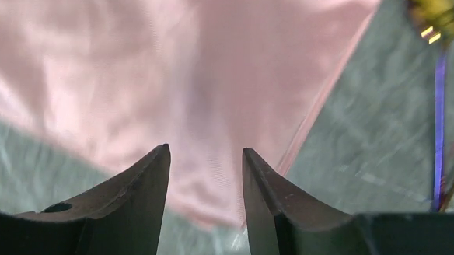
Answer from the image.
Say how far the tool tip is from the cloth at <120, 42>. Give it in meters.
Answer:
0.122 m.
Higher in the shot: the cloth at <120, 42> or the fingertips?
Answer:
The cloth at <120, 42>.
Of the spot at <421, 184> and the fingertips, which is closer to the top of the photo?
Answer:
The fingertips.
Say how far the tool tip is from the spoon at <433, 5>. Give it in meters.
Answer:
0.206 m.
